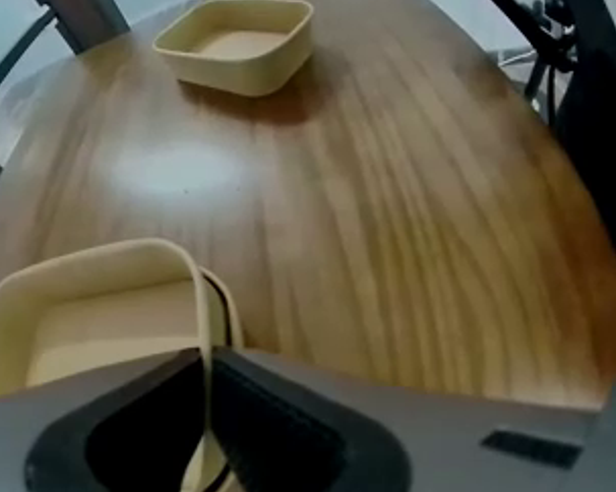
What's the z-distance of the spot at 43,125 from the camera? (Unit: inches)
Answer: 12.3
Give me the range from the camera to the spot at 269,165. (Unit: inches)
Answer: 9.1
distance from camera to the spot at 49,216? (Unit: inches)
Answer: 9.2
camera distance: the spot at 438,13 less than the spot at 198,206?
Answer: No
Tell me the distance between the camera and the spot at 222,15. (Unit: inches)
Answer: 11.9
